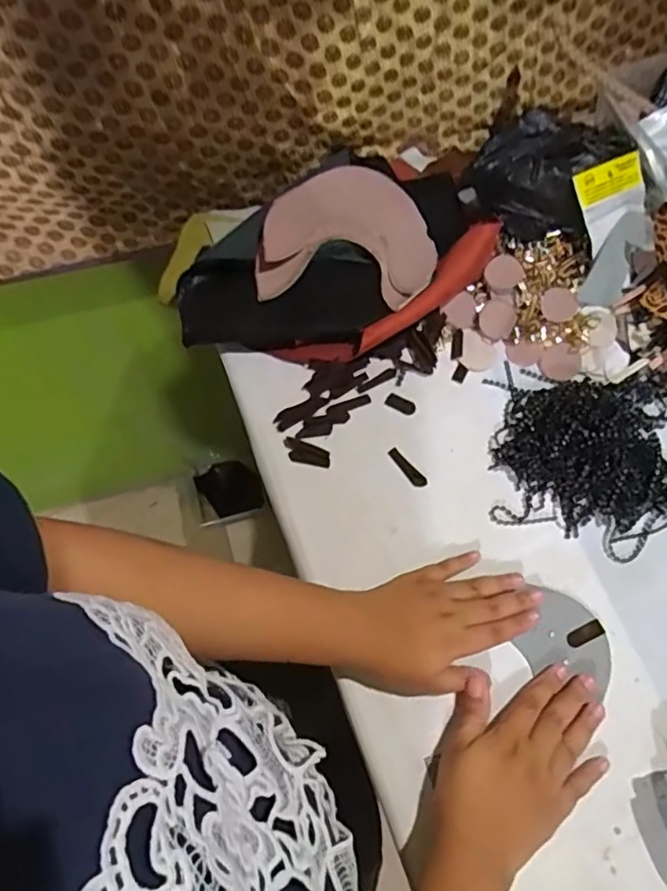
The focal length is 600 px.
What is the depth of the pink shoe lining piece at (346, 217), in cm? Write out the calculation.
Endpoints: (257, 254), (437, 254)
Real size ≈ 17.4 cm
Size in the image = 437 - 257 = 180 px
Depth = focal length * real size / size in the image = 600 * 17.4 / 180 = 58.0 cm
